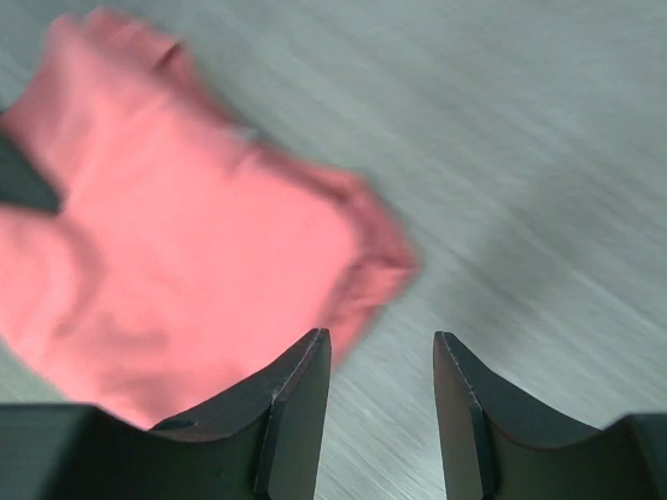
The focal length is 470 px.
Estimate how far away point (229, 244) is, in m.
0.265
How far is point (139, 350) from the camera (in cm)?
28.9
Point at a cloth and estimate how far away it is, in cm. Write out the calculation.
Pixel: (199, 245)
Opposite edges: (55, 384), (243, 135)
Span in the image = √((243 − 55)² + (384 − 135)²) = 312 px
True span ≈ 19.0 cm
Distance from the camera = focal length × true span / span in the image = 470 × 19.0 / 312 = 28.6 cm
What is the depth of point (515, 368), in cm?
26.2
